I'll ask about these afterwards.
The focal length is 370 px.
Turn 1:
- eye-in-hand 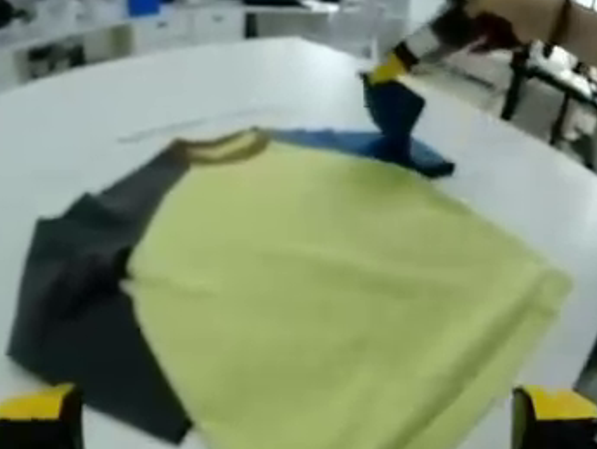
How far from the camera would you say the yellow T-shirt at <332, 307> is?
~0.268 metres
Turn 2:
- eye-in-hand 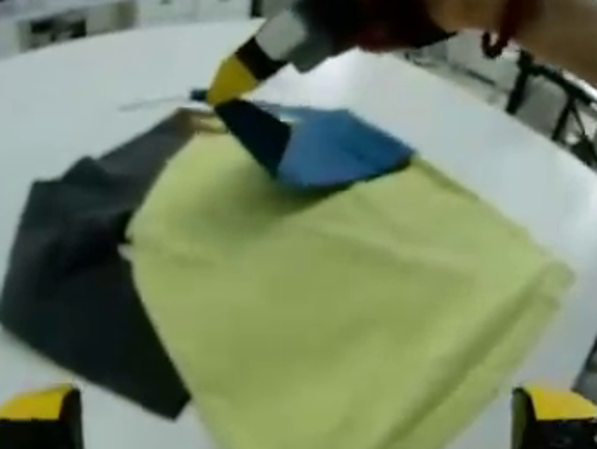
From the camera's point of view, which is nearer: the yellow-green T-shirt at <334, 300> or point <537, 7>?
Point <537, 7>
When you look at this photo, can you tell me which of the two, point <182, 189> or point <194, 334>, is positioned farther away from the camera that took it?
Point <182, 189>
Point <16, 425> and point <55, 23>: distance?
~4.681 metres
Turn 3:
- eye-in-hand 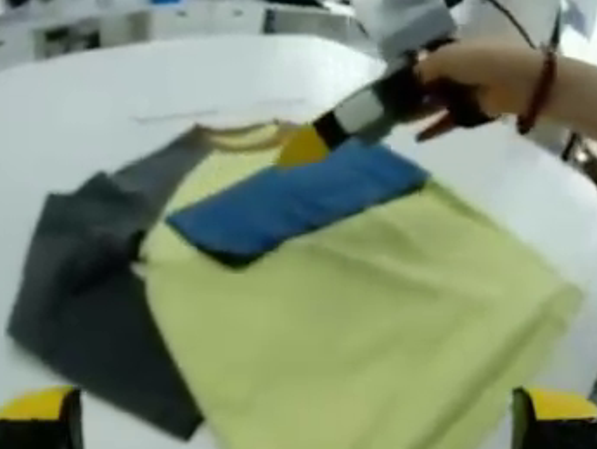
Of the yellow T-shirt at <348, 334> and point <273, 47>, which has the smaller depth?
The yellow T-shirt at <348, 334>
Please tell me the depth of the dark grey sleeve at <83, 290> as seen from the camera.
~0.228 metres
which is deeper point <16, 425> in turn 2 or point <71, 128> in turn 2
Point <71, 128> in turn 2
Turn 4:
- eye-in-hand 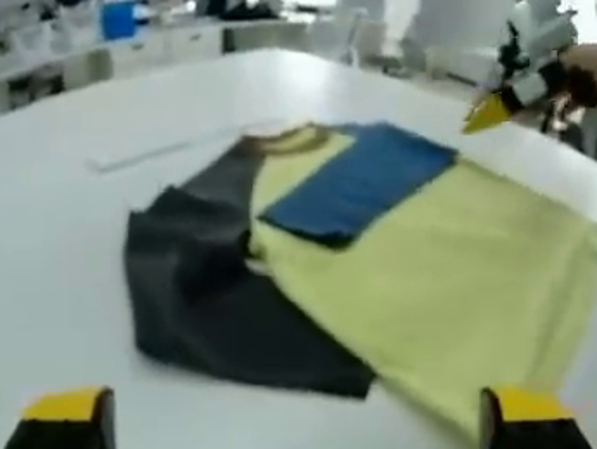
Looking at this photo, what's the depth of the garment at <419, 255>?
~0.297 metres
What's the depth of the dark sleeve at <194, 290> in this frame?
~0.257 metres
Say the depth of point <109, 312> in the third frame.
~0.220 metres
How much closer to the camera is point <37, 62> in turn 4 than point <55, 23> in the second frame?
1.487 metres
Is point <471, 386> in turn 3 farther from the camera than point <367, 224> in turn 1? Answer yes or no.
No
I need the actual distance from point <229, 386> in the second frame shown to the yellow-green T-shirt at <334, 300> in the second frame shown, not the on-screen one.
~0.094 metres
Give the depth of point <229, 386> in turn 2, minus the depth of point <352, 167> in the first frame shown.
-0.254 metres
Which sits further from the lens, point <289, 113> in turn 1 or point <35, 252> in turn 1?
Point <289, 113> in turn 1
